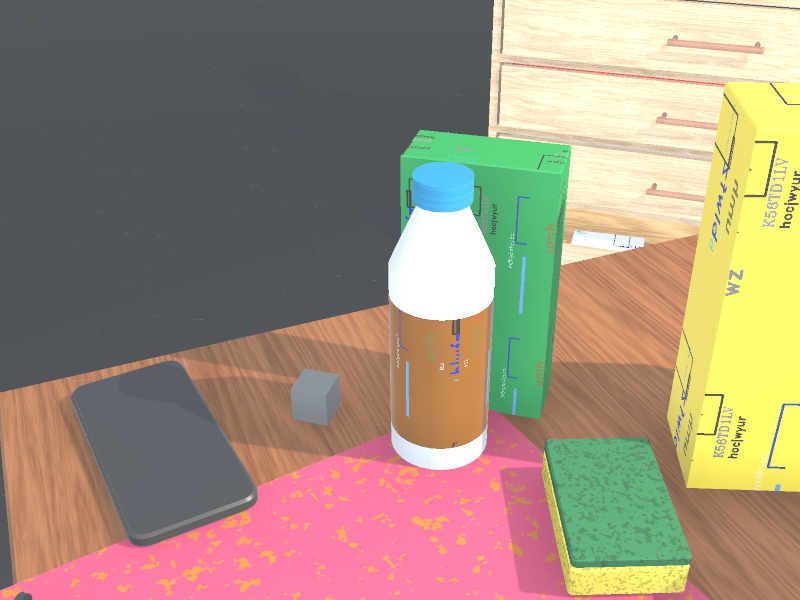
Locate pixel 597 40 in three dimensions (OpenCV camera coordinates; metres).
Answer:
(0.326, -0.428, 1.588)

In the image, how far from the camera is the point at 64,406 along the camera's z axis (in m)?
0.581

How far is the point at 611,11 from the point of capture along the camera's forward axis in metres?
1.557

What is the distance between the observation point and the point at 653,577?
1.461ft

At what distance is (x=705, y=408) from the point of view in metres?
0.486

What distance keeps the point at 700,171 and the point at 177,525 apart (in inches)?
53.39

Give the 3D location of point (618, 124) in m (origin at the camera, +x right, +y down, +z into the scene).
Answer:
(0.374, -0.300, 1.648)

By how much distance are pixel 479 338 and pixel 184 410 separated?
185mm

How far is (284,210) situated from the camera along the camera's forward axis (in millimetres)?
2351

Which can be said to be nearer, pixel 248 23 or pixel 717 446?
pixel 717 446

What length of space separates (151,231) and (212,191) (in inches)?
9.48

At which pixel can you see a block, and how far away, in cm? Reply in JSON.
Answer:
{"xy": [315, 396], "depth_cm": 55.4}

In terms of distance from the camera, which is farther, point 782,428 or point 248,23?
point 248,23

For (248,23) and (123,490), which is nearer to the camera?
(123,490)

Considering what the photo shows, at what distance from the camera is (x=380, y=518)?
0.497 metres

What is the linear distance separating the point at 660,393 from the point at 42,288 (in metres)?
1.728

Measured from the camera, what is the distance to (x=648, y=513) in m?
0.463

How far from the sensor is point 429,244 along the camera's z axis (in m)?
0.465

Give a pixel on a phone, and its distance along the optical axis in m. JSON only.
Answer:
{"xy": [161, 452], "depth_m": 0.529}
